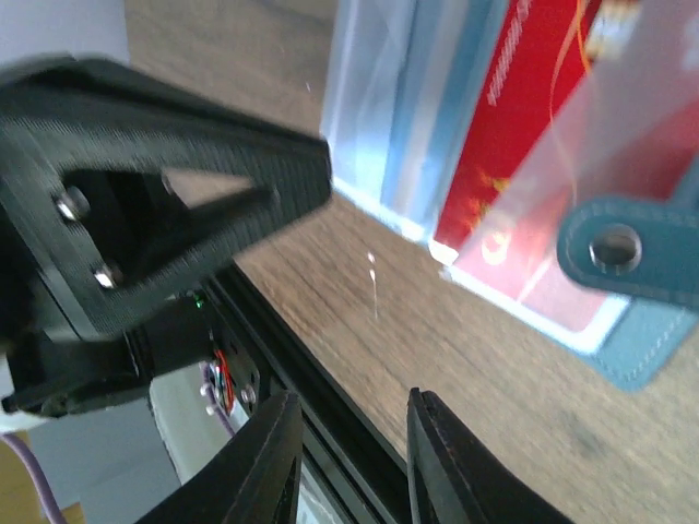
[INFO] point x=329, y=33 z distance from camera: 19.3 cm
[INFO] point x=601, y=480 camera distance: 13.6 cm
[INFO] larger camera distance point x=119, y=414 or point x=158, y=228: point x=119, y=414
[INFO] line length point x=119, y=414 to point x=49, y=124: 391.3 cm
